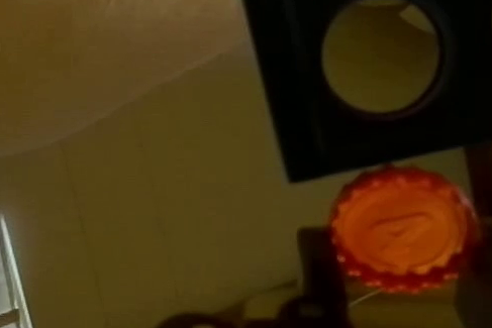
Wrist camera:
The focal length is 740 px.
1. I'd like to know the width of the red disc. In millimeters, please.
Around 32 millimeters
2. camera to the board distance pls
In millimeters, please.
Around 147 millimeters
